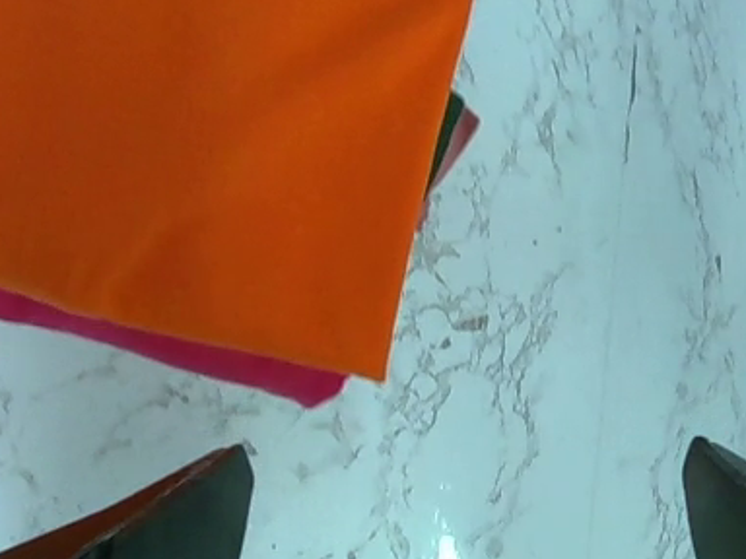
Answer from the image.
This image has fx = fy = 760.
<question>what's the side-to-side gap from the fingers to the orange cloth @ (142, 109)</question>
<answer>100 mm to the left.</answer>
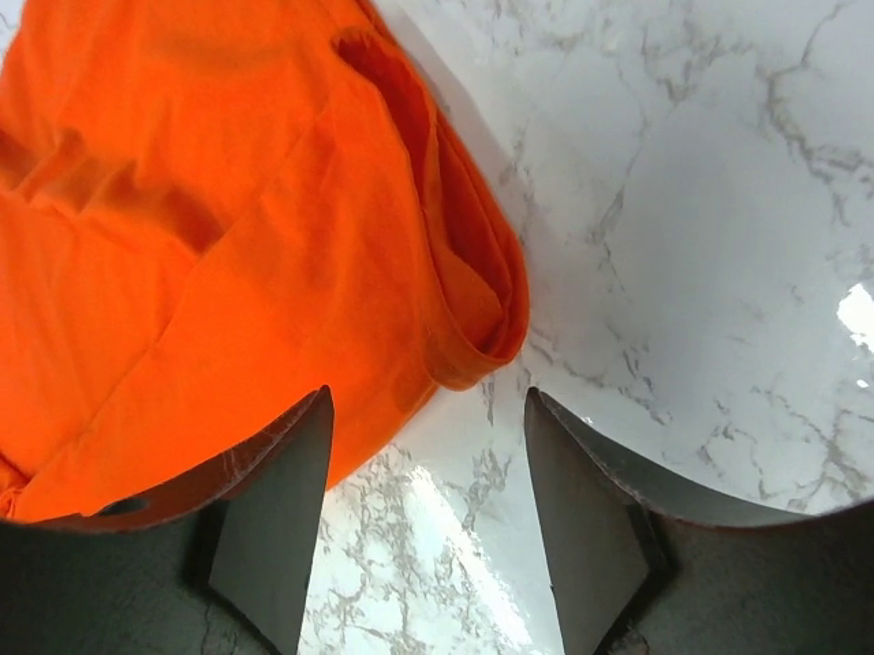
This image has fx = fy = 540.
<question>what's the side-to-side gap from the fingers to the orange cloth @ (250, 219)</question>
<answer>71 mm to the left.</answer>
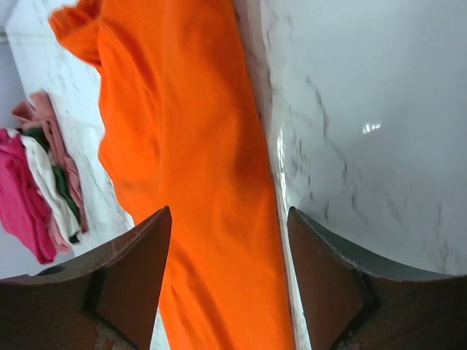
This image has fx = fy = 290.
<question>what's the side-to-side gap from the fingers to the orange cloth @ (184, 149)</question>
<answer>27 mm to the left.</answer>
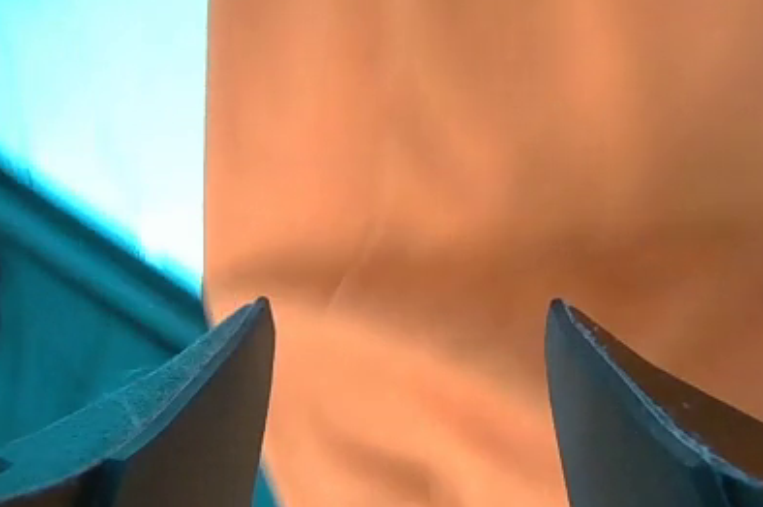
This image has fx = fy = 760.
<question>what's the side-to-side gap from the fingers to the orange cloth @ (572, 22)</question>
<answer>43 mm to the right.</answer>
